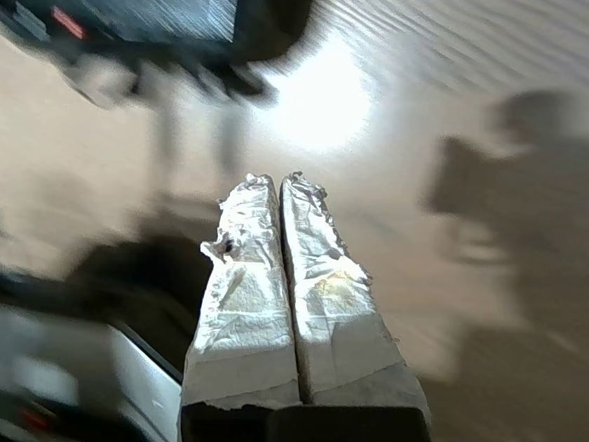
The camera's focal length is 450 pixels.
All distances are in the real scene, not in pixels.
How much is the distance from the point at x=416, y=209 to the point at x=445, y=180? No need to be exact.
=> 4 centimeters
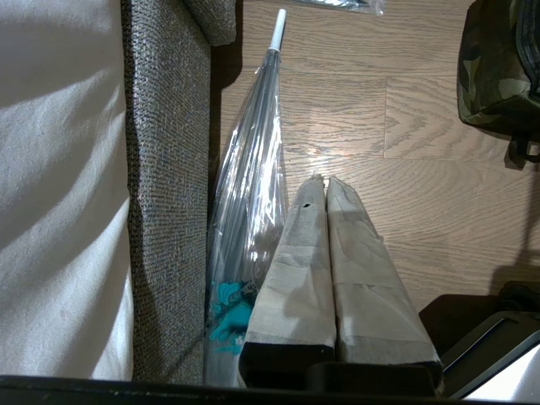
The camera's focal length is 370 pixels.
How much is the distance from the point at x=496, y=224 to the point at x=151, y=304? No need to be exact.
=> 54 centimeters
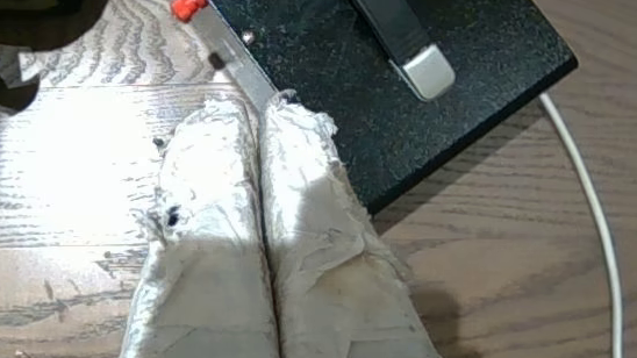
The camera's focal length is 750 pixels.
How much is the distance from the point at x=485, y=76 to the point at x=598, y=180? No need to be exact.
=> 20 centimeters
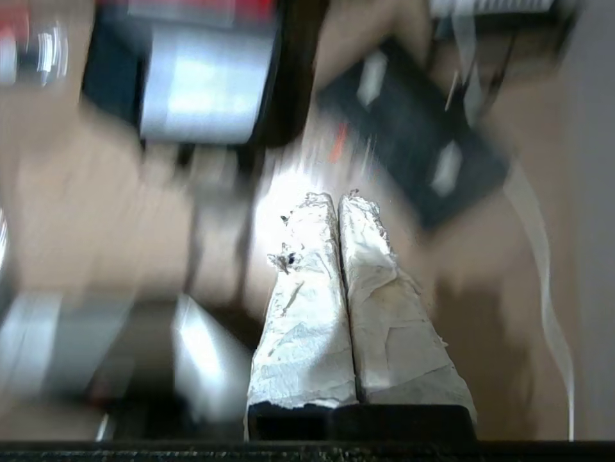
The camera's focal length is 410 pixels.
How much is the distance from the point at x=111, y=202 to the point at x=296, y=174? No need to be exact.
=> 37 centimeters
